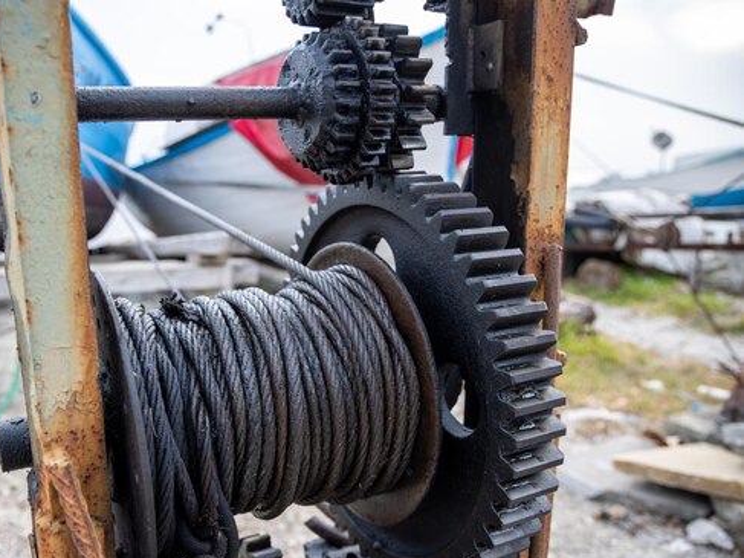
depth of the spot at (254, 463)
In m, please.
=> Roughly 1.157 meters.
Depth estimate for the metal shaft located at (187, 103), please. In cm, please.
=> Looks like 117.1 centimeters.
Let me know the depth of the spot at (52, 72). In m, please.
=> It's 0.926 meters away.
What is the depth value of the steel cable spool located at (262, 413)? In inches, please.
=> The camera is 45.5 inches from the steel cable spool located at (262, 413).
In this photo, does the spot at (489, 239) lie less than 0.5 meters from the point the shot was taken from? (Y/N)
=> N
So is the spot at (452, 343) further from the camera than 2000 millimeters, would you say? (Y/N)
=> N
